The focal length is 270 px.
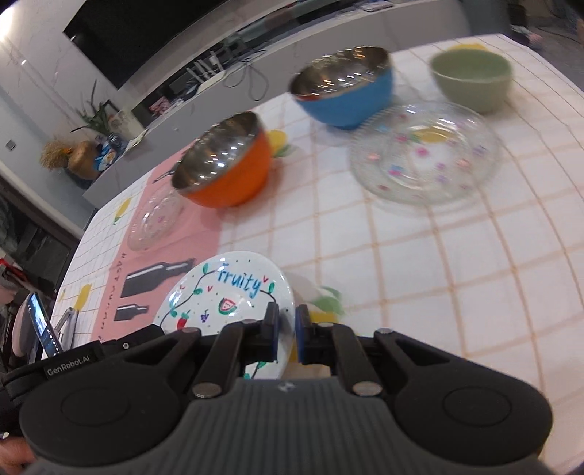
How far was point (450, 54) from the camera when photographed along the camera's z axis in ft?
0.712

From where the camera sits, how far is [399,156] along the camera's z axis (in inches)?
9.62

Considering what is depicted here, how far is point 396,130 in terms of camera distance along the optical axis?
265 millimetres

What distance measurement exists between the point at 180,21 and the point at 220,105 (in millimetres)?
613

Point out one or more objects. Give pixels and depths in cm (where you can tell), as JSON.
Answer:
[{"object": "green bowl", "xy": [473, 79]}, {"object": "orange bowl", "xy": [226, 164]}, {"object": "blue bowl", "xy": [343, 88]}, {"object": "stand", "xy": [72, 323], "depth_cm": 43.0}]

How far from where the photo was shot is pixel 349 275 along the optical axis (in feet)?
0.679

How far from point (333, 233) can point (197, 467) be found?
21.6 centimetres

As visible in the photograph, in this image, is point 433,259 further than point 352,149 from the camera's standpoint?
No

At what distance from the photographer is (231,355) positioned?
0.073 meters

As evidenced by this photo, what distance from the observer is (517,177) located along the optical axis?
0.166 meters

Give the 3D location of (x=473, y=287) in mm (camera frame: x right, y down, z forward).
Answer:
(124, 28, 152)

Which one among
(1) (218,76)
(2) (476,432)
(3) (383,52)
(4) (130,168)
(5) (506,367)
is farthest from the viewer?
(4) (130,168)

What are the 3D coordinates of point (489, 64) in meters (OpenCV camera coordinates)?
(0.230, -0.206, 0.194)

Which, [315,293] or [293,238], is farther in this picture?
[293,238]

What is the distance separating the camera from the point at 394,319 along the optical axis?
0.171 m

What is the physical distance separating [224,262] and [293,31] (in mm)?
1646

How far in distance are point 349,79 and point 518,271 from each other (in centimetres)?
28.6

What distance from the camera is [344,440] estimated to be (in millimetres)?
40
